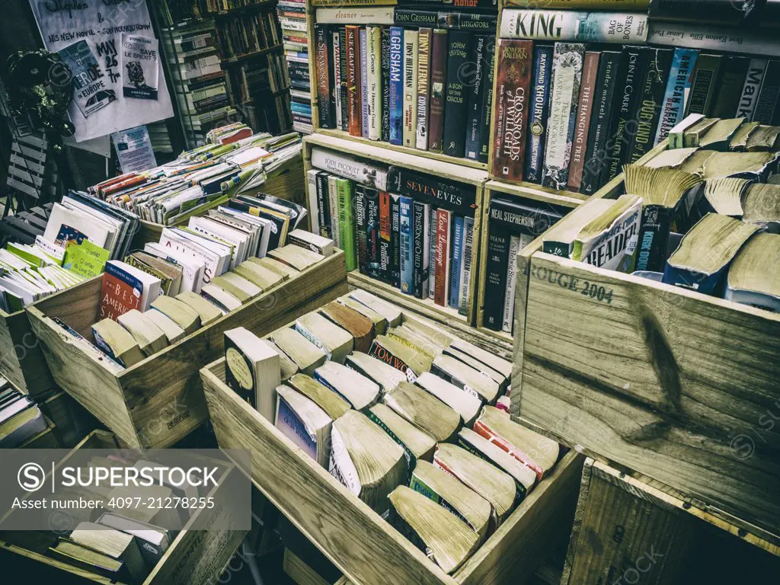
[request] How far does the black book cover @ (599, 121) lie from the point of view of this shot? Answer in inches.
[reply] Estimated at 39.1 in.
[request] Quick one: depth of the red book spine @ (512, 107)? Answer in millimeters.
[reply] The red book spine @ (512, 107) sits about 1070 mm away.
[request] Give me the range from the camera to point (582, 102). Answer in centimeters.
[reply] 99.9 cm.
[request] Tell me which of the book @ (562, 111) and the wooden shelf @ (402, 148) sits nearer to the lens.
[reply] The book is closer to the camera.
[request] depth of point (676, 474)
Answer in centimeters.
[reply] Looks like 62.2 cm.
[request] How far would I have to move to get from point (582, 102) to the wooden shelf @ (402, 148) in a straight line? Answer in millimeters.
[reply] Roughly 401 mm.
